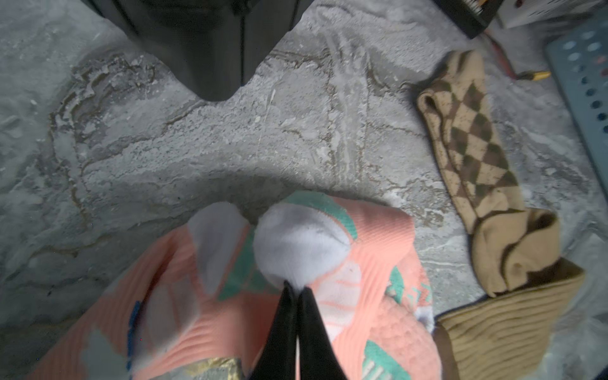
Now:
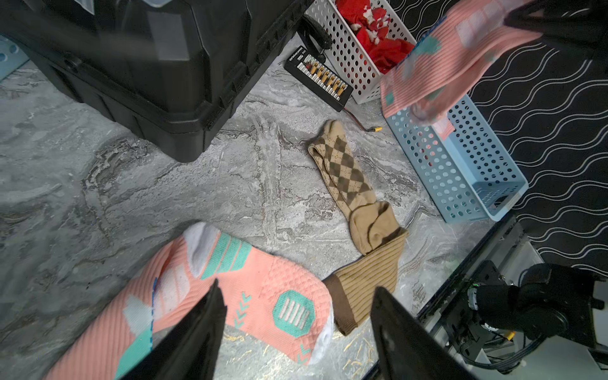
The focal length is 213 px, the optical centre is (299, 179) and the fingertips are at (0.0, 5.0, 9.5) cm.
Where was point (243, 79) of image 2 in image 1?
out of view
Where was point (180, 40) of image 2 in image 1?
out of view
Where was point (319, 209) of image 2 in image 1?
[422, 207]
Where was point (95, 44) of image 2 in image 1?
out of view
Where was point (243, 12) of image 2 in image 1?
out of view
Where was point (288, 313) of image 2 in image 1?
out of view
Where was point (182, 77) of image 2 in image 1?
out of view
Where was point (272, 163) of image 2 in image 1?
[352, 119]
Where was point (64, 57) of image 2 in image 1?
out of view
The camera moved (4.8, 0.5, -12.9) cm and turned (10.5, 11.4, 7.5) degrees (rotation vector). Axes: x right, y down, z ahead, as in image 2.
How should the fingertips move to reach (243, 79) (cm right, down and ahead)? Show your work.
In image 1: out of view, so can't triangulate
Depth by eye ≈ 24.9 cm
Right of the camera ≈ -6.6 cm
Down from the camera ≈ -11.0 cm
Offset = (right, down, depth) - fingertips = (-6.6, -11.0, 24.9) - (0.0, 5.0, 9.5) = (-6.6, -16.0, 15.4) cm
If I closed now, would that point be between the fingertips? no
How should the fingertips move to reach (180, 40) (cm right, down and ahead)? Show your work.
In image 1: out of view, so can't triangulate
Depth by eye ≈ 15.2 cm
Right of the camera ≈ -8.5 cm
Down from the camera ≈ -9.3 cm
Offset = (right, down, depth) - fingertips = (-8.5, -9.3, 15.2) - (0.0, 5.0, 9.5) = (-8.5, -14.3, 5.7) cm
If I closed now, would that point be between the fingertips? no
